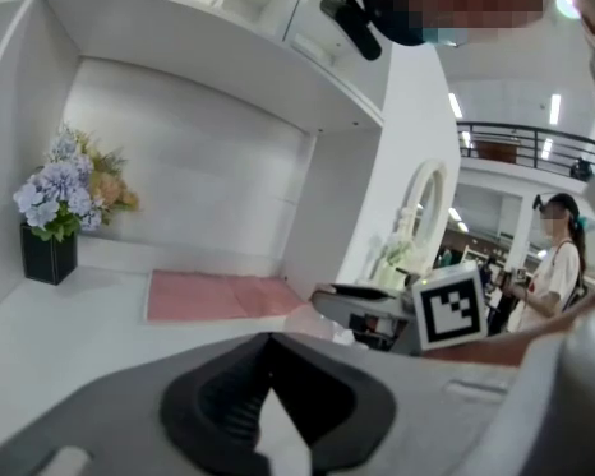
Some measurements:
Need depth of pixel 275,216 from the camera.
1) 35.6 cm
2) 362.6 cm
3) 77.2 cm
4) 167.3 cm
3

Need depth of pixel 383,252 from the camera.
1) 233.5 cm
2) 136.3 cm
2

What is the depth value of pixel 391,220?
1) 72.6 cm
2) 39.4 cm
3) 134.0 cm
3

Is pixel 119,220 or is pixel 330,132 the farther one from the camera?
1) pixel 330,132
2) pixel 119,220
1

need distance pixel 391,220 to pixel 330,132
1) 86.3 cm
2) 529.3 cm
3) 158.0 cm
4) 289.2 cm
1

